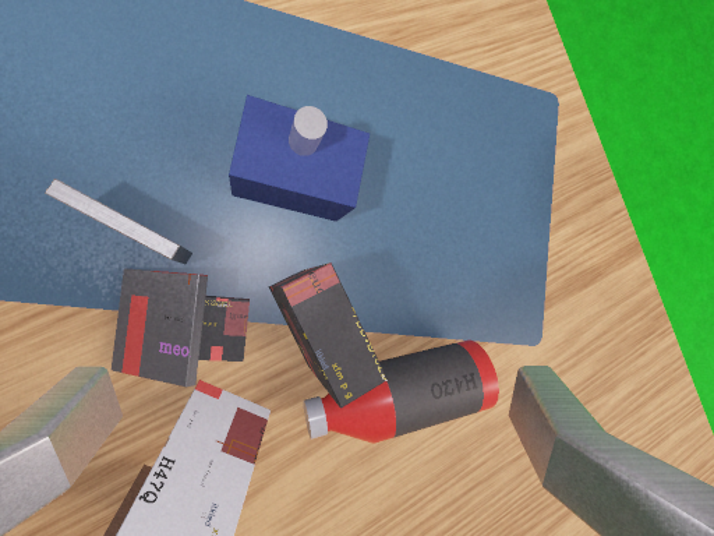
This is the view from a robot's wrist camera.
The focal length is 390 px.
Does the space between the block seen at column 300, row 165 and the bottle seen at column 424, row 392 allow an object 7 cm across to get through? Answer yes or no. Yes
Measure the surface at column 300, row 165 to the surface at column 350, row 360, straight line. 14 cm
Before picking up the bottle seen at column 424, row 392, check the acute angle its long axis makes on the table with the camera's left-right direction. 10 deg
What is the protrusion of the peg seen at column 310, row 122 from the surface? 3 cm
